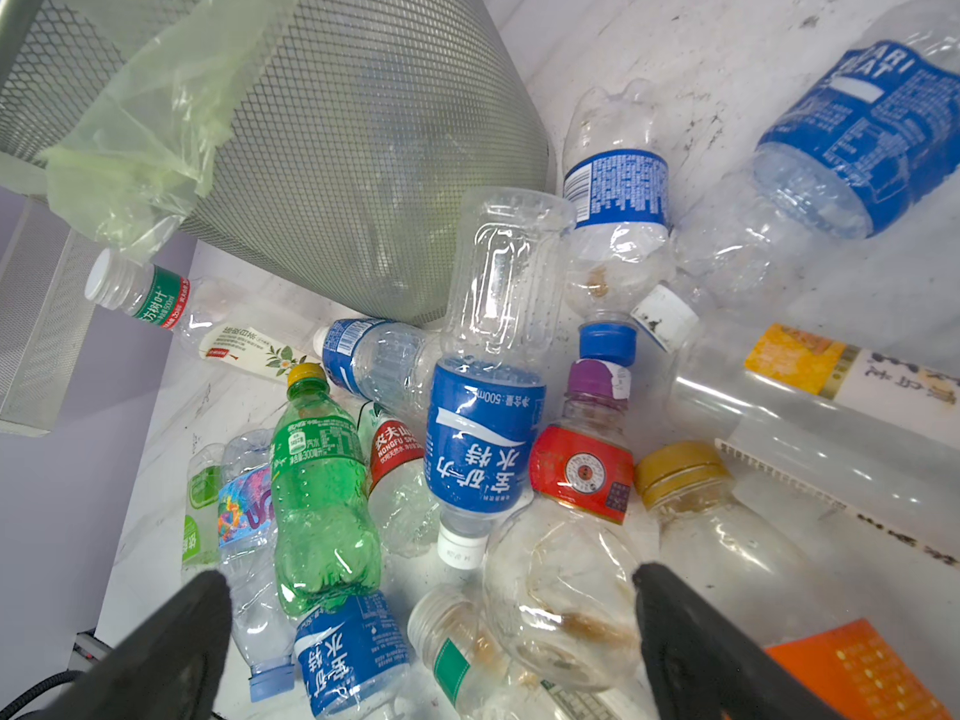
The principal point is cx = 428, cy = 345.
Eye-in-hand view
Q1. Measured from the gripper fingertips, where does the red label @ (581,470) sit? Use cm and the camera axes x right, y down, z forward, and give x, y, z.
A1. (7.6, 0.8, 11.5)

